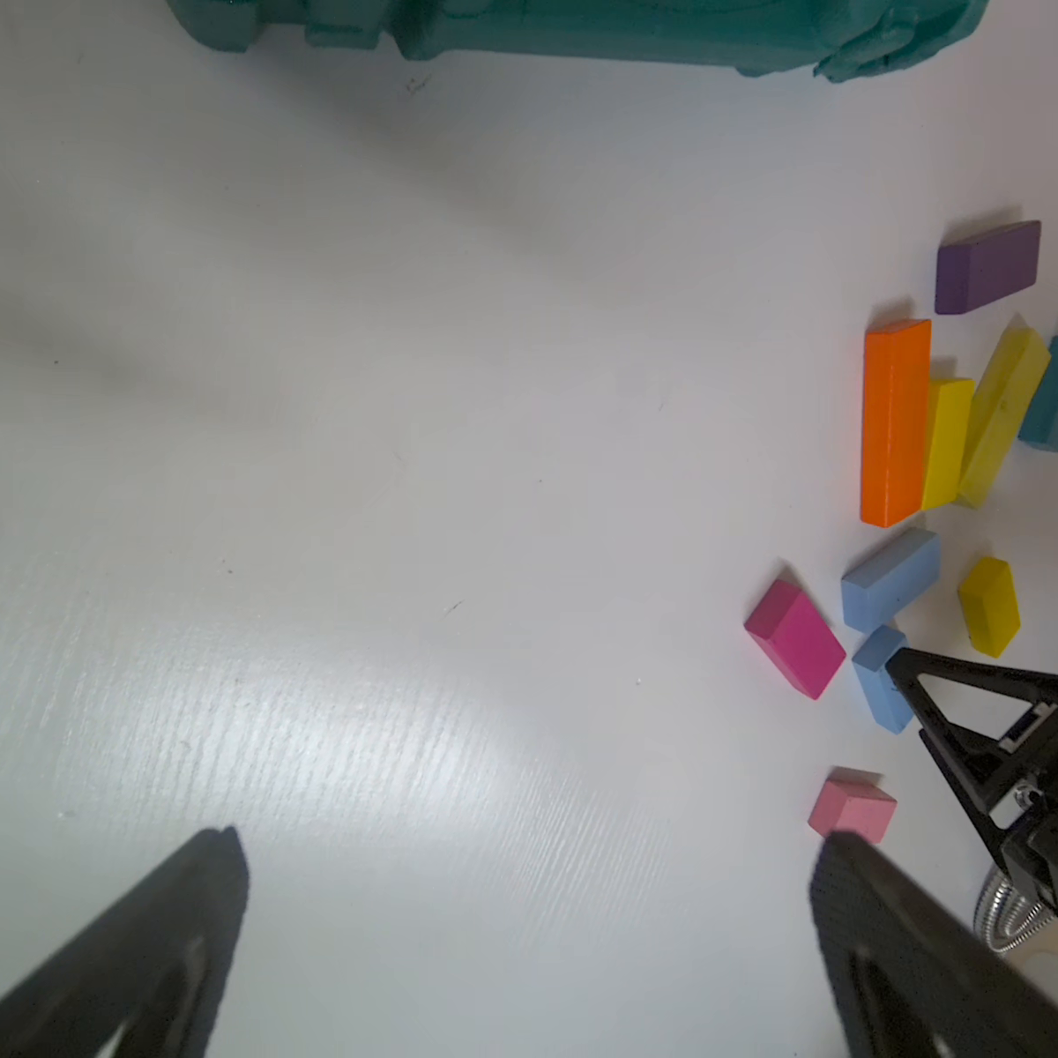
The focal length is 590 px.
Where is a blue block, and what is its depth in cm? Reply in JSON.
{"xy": [1046, 431], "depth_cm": 34.7}
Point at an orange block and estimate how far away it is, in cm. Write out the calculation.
Position in the image: (898, 346)
Opposite edges: (890, 525), (899, 323)
Apparent span = sqrt((899 - 890)**2 + (525 - 323)**2) = 202 px
Real span ~ 9.0 cm
Distance = focal length * real span / apparent span = 590 * 9.0 / 202 = 26.3 cm
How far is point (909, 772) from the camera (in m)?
0.397
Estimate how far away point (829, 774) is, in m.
0.349
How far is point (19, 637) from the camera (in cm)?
15.1
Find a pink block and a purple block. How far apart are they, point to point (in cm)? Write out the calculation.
Pink block: pixel (787, 626), depth ~ 27.6 cm
Purple block: pixel (987, 266), depth ~ 28.0 cm
Difference across the image ~ 18.6 cm
Depth difference = 28.0 - 27.6 = 0.4 cm
Straight-line distance = sqrt(difference across the image**2 + depth difference**2) = sqrt(18.6**2 + 0.4**2) = 18.6 cm
